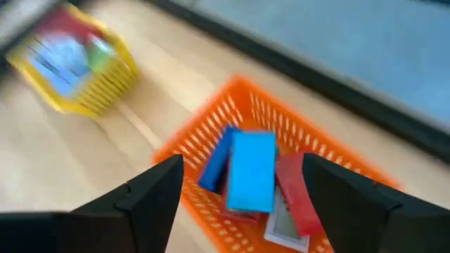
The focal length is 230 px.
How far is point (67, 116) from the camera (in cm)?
30.7
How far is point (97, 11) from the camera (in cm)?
38.7
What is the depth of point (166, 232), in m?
0.085
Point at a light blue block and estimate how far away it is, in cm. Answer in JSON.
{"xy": [252, 172], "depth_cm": 16.6}
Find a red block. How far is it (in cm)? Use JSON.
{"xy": [296, 193], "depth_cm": 16.7}
